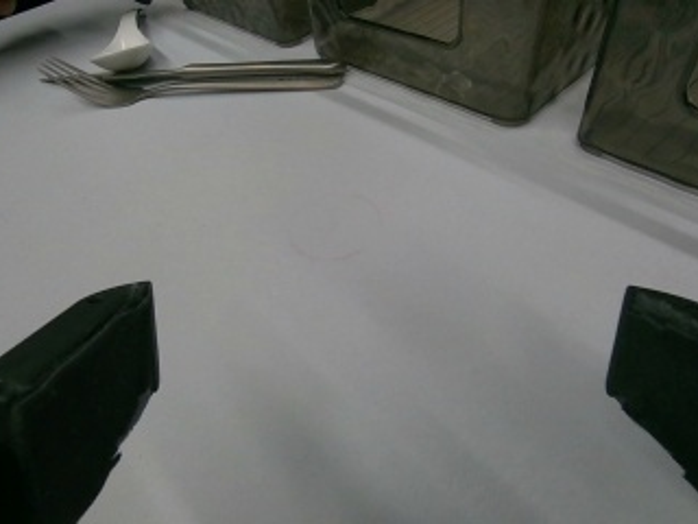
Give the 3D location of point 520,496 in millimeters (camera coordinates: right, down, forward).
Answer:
(45, 61, 125)

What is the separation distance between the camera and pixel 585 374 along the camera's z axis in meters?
0.144

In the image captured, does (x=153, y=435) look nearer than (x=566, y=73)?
Yes

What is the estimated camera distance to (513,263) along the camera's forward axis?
17.5cm

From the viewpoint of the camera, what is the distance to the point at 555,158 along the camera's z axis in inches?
8.24

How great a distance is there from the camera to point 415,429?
14.0cm

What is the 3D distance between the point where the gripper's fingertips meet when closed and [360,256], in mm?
75

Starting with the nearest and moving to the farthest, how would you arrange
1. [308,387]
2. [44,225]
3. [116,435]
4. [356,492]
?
[116,435] → [356,492] → [308,387] → [44,225]

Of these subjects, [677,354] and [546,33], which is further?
[546,33]

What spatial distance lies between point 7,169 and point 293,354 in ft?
0.737

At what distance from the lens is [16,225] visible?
23.0cm

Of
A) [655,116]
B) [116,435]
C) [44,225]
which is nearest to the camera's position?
[116,435]

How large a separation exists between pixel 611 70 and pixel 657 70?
1.6cm

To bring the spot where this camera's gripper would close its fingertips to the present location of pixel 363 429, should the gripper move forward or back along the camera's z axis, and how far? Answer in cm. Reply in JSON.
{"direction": "forward", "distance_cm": 2.9}

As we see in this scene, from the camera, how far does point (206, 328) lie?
6.83 inches

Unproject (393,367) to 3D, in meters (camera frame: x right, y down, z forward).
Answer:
(0.014, 0.034, 0.154)

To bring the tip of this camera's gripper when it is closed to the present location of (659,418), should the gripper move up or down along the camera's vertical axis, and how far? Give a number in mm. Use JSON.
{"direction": "down", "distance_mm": 19}

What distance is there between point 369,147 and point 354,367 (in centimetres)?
11.9

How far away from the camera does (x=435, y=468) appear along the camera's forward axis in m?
0.132

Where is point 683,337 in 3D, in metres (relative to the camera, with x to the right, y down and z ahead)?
(0.050, 0.011, 0.072)

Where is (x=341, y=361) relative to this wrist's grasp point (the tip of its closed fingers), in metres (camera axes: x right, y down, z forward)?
(-0.008, 0.026, 0.045)

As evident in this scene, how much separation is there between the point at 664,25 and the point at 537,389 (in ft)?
0.426

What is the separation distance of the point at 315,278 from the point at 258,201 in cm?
5.5

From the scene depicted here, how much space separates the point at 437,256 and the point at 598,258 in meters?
0.056

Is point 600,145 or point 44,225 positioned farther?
point 44,225

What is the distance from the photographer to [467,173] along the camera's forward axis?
0.210 meters

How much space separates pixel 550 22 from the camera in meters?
0.202
